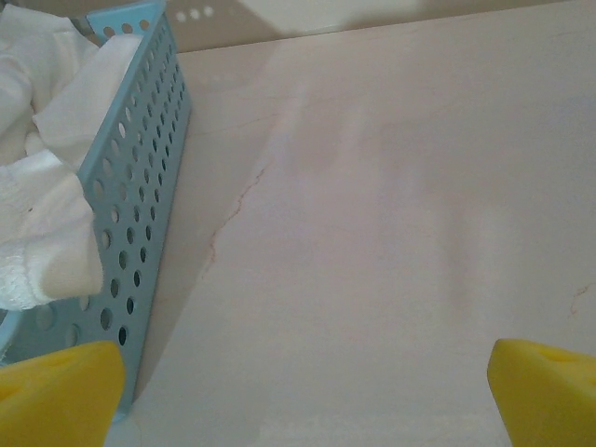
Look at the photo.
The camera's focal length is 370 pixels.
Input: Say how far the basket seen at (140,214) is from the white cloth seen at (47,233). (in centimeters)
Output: 8.6 centimetres
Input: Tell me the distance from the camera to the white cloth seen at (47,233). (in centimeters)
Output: 10.6 centimetres
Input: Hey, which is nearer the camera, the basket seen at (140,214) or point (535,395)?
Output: Point (535,395)
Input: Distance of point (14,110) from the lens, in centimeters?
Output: 19.3 centimetres
